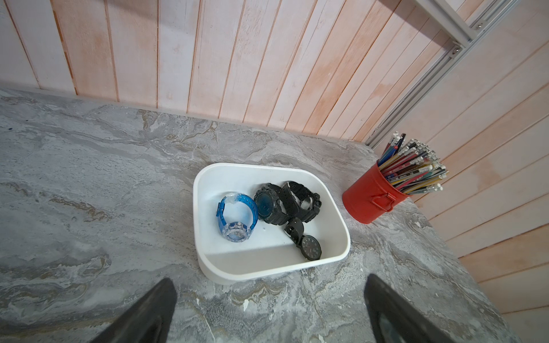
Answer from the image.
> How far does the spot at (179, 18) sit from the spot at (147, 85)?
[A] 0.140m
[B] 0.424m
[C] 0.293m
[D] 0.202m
[A] 0.140m
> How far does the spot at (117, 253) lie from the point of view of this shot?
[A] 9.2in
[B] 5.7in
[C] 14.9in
[A] 9.2in
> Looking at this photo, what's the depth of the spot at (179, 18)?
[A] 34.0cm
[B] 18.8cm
[A] 34.0cm
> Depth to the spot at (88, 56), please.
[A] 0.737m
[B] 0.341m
[B] 0.341m
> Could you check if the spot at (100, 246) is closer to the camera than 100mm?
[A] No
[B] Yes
[A] No
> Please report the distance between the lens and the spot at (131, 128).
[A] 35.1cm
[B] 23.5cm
[A] 35.1cm
